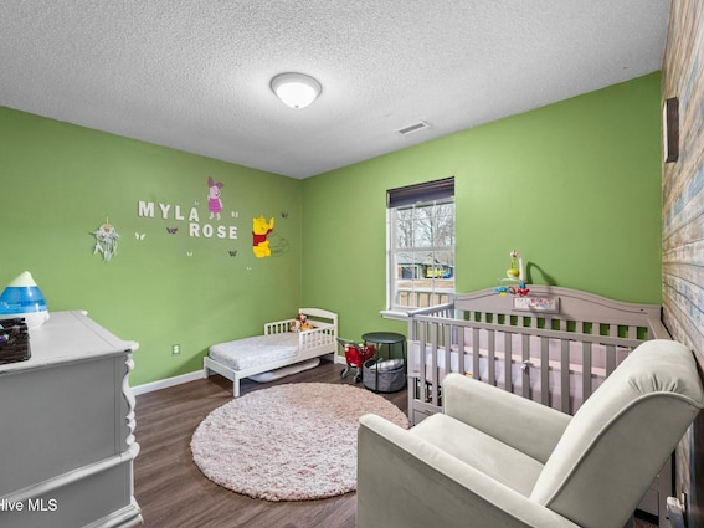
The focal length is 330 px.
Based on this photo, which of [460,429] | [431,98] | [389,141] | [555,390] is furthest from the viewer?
[389,141]

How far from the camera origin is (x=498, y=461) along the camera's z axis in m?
1.36

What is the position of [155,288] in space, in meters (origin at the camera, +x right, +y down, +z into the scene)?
(-1.94, 0.25, 3.18)

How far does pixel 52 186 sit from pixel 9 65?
0.99 m

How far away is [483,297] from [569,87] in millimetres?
1633

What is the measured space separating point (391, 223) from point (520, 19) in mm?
2203

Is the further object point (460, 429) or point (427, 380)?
point (427, 380)

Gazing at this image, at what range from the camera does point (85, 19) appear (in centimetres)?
158

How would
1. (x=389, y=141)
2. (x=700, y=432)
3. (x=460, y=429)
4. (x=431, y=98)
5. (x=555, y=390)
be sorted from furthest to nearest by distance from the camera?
(x=389, y=141)
(x=431, y=98)
(x=555, y=390)
(x=460, y=429)
(x=700, y=432)

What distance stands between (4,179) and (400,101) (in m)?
3.03

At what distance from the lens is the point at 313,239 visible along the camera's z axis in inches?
172

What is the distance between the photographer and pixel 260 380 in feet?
10.9

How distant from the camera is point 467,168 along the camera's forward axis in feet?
9.90

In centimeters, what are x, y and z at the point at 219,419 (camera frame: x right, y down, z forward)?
(-103, 120, 251)

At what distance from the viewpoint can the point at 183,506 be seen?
1.66 metres

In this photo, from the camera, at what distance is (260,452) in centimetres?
210

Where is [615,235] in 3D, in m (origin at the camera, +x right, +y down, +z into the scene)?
(1.80, -0.19, 2.32)

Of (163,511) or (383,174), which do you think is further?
(383,174)

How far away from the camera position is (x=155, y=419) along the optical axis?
2.56 metres

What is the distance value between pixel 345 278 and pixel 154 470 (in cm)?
258

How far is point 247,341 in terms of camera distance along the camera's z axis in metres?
3.68

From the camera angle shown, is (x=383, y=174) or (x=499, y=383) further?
(x=383, y=174)

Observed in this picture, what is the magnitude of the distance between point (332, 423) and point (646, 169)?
2.76 m
